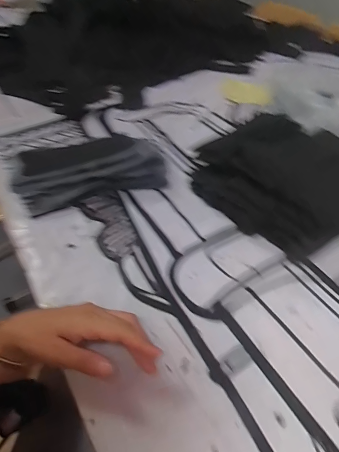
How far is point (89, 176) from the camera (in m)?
0.564
